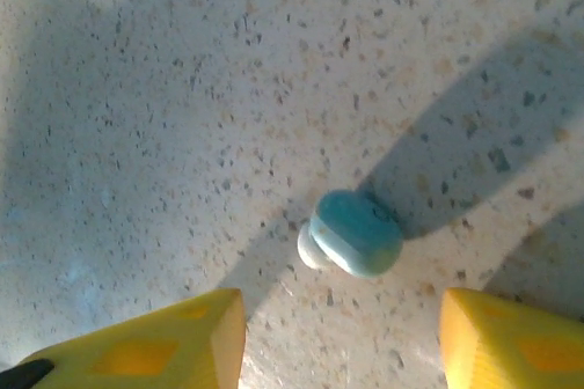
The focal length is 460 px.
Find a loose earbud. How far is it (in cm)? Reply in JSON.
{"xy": [353, 235], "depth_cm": 9.4}
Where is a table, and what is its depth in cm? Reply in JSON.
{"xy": [172, 35], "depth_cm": 15.3}
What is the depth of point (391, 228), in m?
0.095
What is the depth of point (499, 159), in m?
0.087
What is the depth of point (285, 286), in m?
0.125
